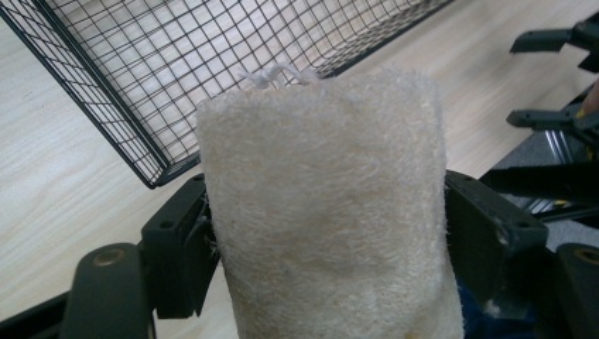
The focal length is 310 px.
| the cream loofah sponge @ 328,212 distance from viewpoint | 6.6 cm |
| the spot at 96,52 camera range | 22.4 cm |
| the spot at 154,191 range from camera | 25.1 cm |
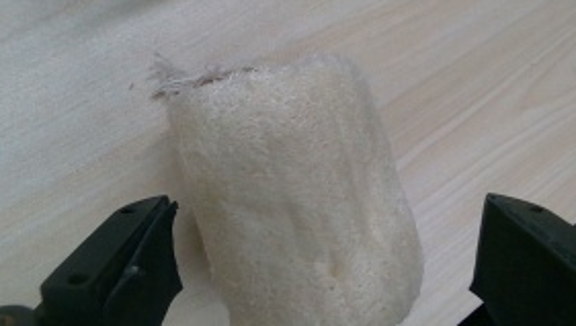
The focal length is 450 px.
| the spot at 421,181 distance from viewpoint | 19.6 cm |
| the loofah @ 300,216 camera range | 11.2 cm |
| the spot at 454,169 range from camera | 20.2 cm |
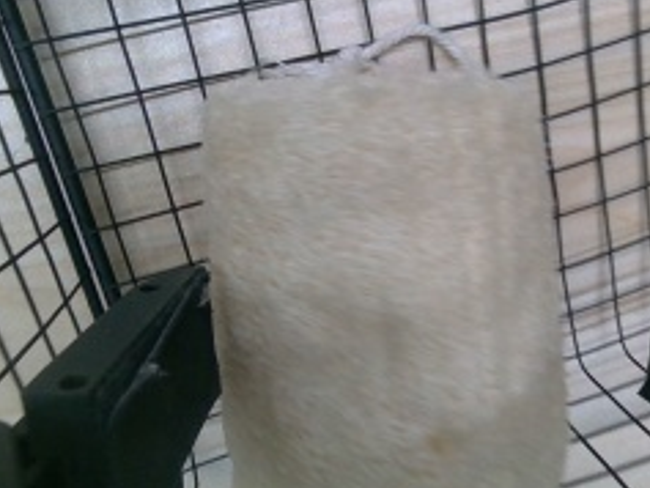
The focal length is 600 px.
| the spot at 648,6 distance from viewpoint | 13.6 cm |
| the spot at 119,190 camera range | 13.7 cm |
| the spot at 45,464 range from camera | 6.5 cm |
